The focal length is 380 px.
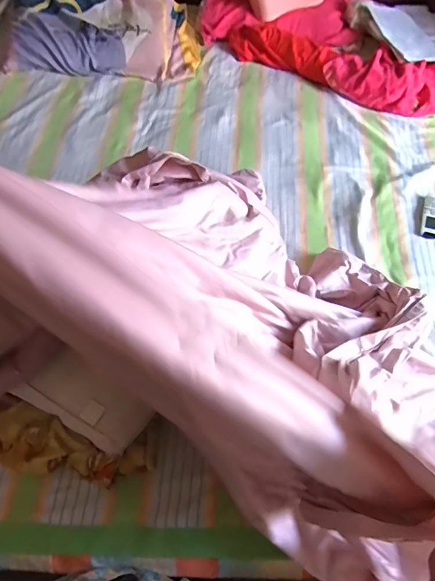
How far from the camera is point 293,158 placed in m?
1.261

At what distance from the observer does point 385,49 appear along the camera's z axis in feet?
4.637

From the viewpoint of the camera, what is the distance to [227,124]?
1372mm

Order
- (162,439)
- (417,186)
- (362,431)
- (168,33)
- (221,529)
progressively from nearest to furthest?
(362,431), (221,529), (162,439), (417,186), (168,33)

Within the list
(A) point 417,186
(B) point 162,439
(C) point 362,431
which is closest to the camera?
(C) point 362,431

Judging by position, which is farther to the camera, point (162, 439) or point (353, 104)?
point (353, 104)

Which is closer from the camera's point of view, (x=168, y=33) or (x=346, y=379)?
(x=346, y=379)

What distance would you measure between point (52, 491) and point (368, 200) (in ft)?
3.598

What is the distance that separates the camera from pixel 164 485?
2.269 feet

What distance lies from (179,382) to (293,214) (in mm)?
873

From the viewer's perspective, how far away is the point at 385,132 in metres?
1.301

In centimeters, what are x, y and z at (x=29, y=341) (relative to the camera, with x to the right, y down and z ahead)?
(-28.6, 8.6, 59.4)

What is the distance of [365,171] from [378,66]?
38.8cm

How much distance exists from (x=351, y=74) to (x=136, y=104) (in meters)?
0.717

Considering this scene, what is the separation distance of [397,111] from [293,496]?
50.91 inches

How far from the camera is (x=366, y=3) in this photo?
1.535 m

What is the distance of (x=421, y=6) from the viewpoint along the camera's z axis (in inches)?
67.22

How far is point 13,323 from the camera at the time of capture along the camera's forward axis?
569 mm

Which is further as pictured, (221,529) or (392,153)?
(392,153)

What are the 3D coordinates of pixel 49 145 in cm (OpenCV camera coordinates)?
(-52.5, -43.0, 135.3)

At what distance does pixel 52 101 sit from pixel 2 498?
1.284 m

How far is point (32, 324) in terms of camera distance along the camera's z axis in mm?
585

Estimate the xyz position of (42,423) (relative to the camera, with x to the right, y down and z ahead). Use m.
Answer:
(-0.323, 0.254, 0.690)
